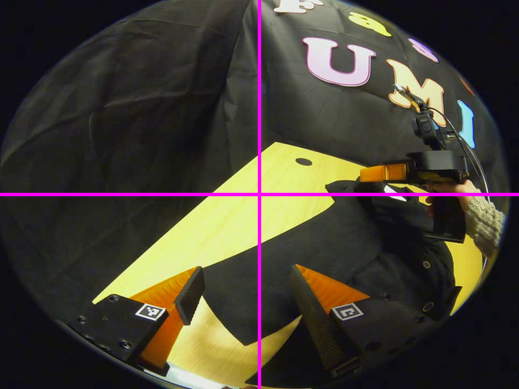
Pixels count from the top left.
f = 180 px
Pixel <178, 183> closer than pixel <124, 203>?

No

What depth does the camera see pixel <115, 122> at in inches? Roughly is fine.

11

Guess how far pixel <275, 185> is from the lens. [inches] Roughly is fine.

15

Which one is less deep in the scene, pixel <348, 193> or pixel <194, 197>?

pixel <348, 193>

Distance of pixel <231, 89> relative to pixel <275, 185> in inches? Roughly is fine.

23

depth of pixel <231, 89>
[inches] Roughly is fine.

25

